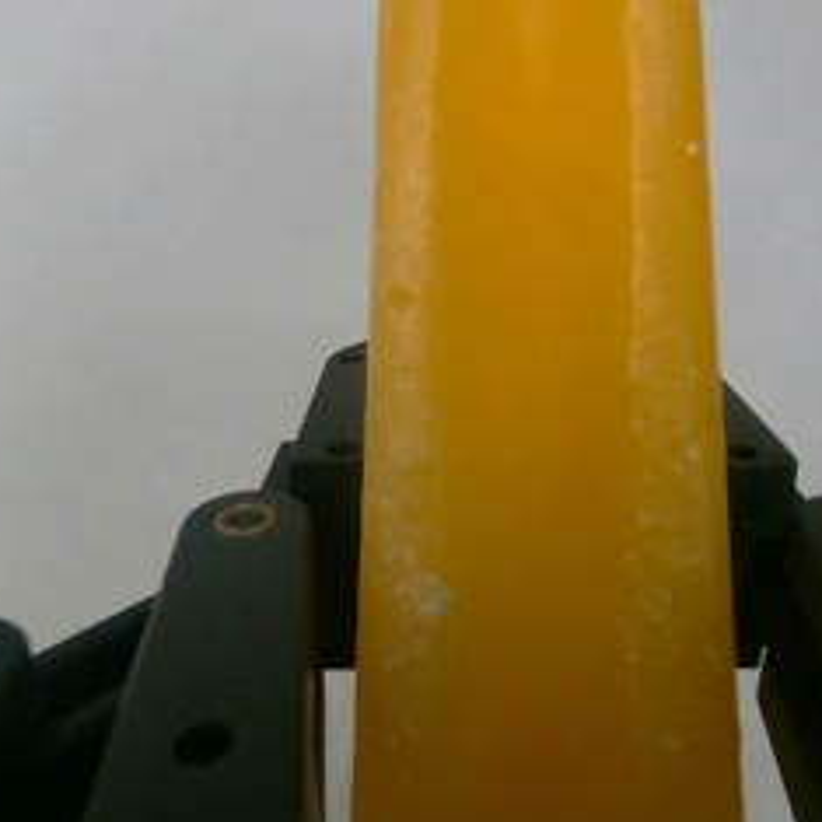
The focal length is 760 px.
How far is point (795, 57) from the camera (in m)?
0.213
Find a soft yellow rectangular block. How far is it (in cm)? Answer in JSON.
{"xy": [547, 627], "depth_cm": 7.0}
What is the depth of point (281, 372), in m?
0.184
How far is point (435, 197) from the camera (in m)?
0.078
